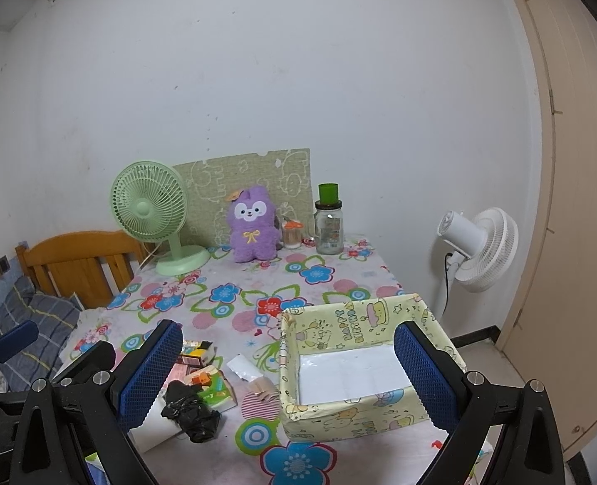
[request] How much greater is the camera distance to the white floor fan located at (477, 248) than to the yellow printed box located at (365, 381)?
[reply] Around 352 millimeters
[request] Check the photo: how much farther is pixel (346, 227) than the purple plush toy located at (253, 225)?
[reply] Around 143 millimeters
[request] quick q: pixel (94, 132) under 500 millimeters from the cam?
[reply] No
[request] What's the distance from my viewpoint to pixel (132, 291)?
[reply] Around 578 millimeters
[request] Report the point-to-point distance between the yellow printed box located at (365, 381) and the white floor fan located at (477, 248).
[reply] Around 610 millimeters
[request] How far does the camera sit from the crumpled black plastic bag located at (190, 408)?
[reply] Around 237 millimeters
